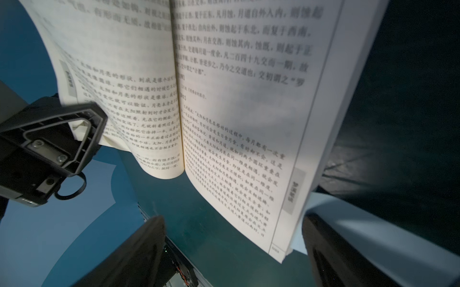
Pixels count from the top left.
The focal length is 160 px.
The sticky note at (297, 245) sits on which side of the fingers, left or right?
right
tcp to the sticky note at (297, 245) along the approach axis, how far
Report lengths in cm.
0.5
